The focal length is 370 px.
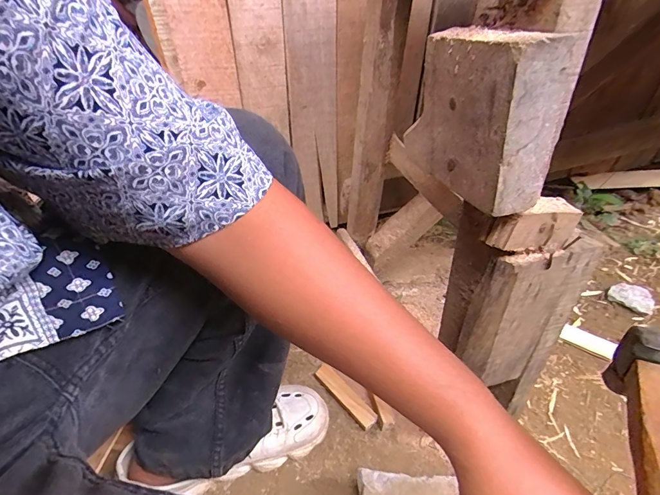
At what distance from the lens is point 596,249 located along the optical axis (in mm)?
356

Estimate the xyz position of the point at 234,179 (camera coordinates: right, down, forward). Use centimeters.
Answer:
(-6.0, -4.2, 22.9)

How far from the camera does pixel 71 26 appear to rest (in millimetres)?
172

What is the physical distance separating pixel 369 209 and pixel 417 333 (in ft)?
1.51

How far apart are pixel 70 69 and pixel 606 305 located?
3.099ft

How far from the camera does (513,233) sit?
31.1 cm

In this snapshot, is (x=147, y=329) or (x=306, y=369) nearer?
(x=147, y=329)

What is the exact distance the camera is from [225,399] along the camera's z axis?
44.2 centimetres

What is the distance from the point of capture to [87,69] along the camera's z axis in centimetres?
18.0

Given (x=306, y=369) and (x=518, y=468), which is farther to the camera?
(x=306, y=369)

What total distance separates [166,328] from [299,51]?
525 millimetres

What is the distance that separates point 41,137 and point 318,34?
559mm

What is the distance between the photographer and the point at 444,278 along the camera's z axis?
82.4 cm

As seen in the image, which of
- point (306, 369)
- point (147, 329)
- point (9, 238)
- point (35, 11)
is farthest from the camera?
point (306, 369)

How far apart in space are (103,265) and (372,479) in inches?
15.48

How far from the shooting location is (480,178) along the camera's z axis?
28.6cm

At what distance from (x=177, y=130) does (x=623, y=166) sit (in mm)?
1588

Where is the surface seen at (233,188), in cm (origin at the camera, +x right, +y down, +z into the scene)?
(-6.0, -3.7, 22.9)

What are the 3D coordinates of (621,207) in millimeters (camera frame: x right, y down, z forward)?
(837, -115, 1053)

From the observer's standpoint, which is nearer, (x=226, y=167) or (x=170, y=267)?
(x=226, y=167)

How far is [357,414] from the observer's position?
0.57m

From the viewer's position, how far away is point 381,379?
0.799 ft

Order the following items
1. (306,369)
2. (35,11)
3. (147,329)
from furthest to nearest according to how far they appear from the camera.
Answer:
(306,369) > (147,329) > (35,11)
